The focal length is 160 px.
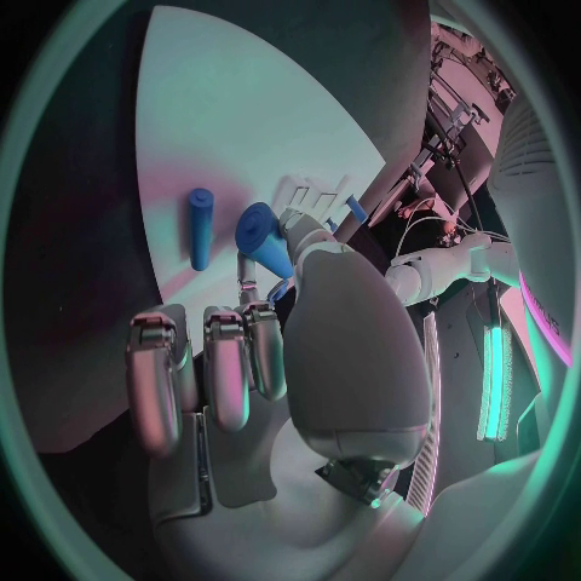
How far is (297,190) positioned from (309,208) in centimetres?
3.4

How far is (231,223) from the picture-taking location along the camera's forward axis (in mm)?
122

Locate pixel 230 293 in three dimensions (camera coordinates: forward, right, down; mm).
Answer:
(217, -77, 4)

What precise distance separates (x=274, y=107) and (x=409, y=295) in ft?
1.39

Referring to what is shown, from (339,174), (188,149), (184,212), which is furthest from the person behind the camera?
(339,174)

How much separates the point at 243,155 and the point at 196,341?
0.26 metres

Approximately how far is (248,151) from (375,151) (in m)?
0.22

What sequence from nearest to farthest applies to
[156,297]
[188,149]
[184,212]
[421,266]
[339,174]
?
[188,149] → [184,212] → [156,297] → [339,174] → [421,266]

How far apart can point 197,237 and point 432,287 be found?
50.3 centimetres

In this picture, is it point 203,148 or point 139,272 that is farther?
point 139,272

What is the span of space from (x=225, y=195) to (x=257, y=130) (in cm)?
4.0

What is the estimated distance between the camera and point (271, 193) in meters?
0.13

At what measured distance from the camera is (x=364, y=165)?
0.20m

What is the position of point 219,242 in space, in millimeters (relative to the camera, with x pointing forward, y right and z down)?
(129, -56, -32)

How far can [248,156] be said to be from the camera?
0.09m

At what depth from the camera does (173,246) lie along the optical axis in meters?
0.09

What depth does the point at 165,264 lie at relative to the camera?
9.7cm

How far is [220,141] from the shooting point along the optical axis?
0.07 m

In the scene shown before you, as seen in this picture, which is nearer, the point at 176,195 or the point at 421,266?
the point at 176,195

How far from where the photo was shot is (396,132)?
0.20 m

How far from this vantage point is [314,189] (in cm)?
14.4

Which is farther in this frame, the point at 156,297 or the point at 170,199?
the point at 156,297

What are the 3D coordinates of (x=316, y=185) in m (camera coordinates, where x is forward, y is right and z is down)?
(0.145, 0.029, -0.082)
